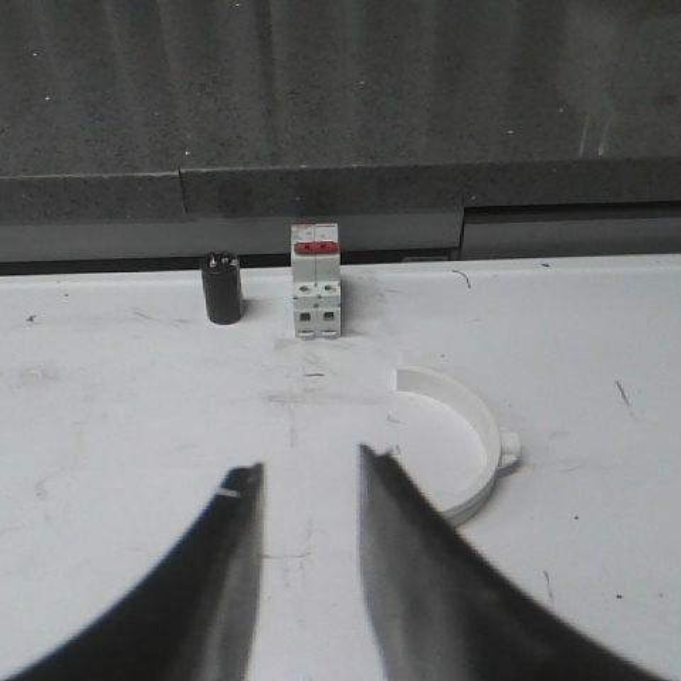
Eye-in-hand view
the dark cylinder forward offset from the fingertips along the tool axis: 39.7 centimetres
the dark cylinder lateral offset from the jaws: left 6.7 centimetres
